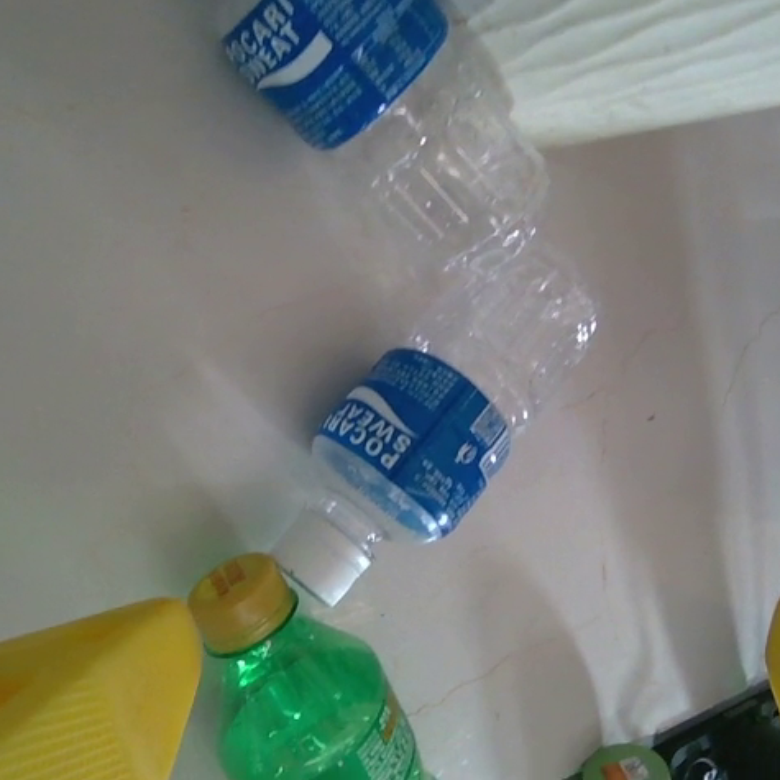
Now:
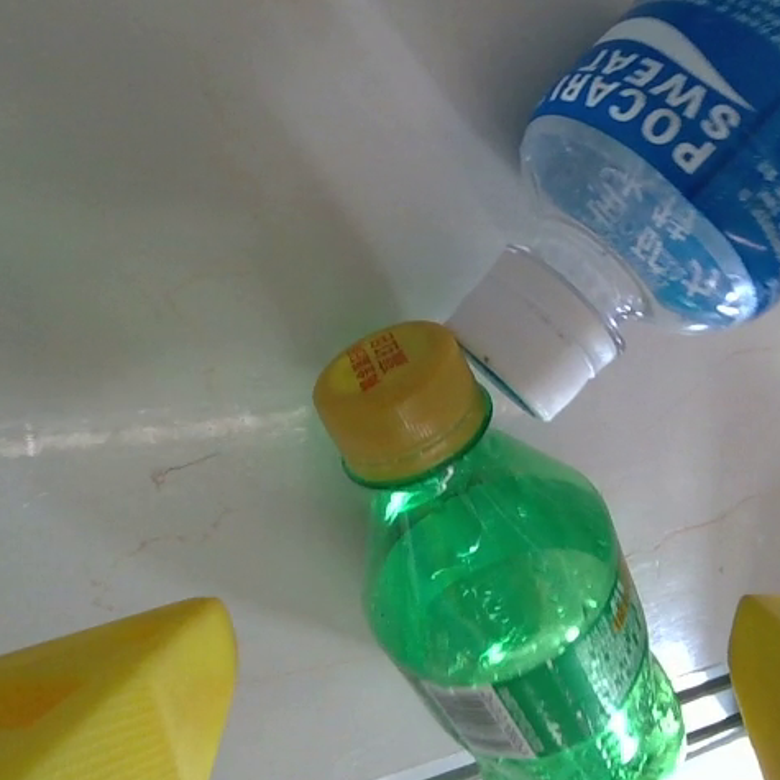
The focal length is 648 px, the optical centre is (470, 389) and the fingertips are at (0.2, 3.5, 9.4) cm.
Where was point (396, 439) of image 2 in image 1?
[238, 624]
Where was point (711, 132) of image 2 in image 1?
[397, 448]
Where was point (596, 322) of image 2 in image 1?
[355, 546]
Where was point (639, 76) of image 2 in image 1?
[363, 420]
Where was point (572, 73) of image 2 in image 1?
[333, 414]
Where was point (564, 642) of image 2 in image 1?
[348, 747]
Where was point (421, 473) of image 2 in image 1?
[252, 645]
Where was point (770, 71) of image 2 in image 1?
[424, 419]
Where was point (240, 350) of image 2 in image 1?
[136, 579]
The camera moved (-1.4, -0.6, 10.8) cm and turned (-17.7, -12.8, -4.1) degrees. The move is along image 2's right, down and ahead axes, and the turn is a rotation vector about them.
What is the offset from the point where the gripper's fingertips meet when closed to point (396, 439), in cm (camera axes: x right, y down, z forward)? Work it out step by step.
Same point in image 1: (238, 624)
Lens distortion: small
With the camera's turn undone = (238, 624) rotated by (17.7, 12.8, 4.1) degrees = (393, 397)
Parallax in y = 397 - 439 = -42 px
Pixels from centre = 397 - 389 = 8 px
Depth = (focal length · move down - pixels from centre · move ahead) / parallax = (648 · (-0.6) - 8 · 10.8) / (-42) = (-388.8 - 86.4) / (-42) = -475.2 / (-42) = 11.3 cm
Right of the camera = (x - centre x) · depth / focal length = (396 - 470) · 11.3 / 648 = -1.3 cm
Down from the camera = (y - centre y) · depth / focal length = (439 - 389) · 11.3 / 648 = 0.9 cm
From the fingertips = (right, down, depth) - fingertips = (-1.3, 0.9, 11.3) - (0.2, 3.5, 9.4) = (-1.5, -2.6, 1.9) cm
Between the fingers? no
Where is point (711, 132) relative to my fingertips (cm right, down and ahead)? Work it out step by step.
Same point in image 1: (397, 448)
Lens distortion: small
With the camera's turn undone = (397, 448) rotated by (17.7, 12.8, 4.1) degrees = (547, 244)
Parallax in x = 547 - 711 = -164 px
Pixels from centre = 547 - 470 = 77 px
Depth = (focal length · move right - pixels from centre · move ahead) / parallax = (648 · (-1.4) - 77 · 10.8) / (-164) = (-907.2 - 831.6) / (-164) = -1738.8 / (-164) = 10.6 cm
Right of the camera = (x - centre x) · depth / focal length = (711 - 470) · 10.6 / 648 = 3.9 cm
Down from the camera = (y - centre y) · depth / focal length = (132 - 389) · 10.6 / 648 = -4.2 cm
From the fingertips = (right, down, depth) - fingertips = (3.9, -4.2, 10.6) - (0.2, 3.5, 9.4) = (3.7, -7.7, 1.2) cm
Between the fingers? no
